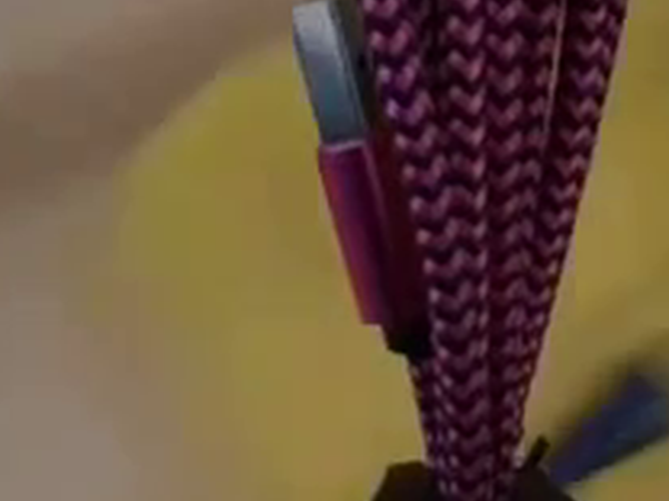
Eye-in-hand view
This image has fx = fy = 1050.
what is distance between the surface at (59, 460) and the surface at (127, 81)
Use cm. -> 10.2
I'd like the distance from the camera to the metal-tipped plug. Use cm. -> 9.8
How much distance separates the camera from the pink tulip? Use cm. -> pink tulip not visible
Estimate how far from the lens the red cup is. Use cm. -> no red cup in this image
